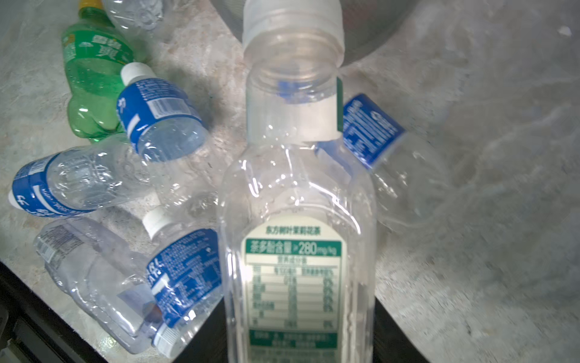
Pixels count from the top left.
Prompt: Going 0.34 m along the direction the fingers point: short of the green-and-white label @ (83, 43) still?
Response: No.

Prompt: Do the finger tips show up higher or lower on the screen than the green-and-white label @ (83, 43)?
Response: Lower.

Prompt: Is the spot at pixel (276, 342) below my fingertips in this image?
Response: Yes.

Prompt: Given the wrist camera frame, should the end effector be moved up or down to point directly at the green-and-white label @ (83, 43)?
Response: Up.

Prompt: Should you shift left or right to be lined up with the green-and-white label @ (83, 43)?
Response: Left.

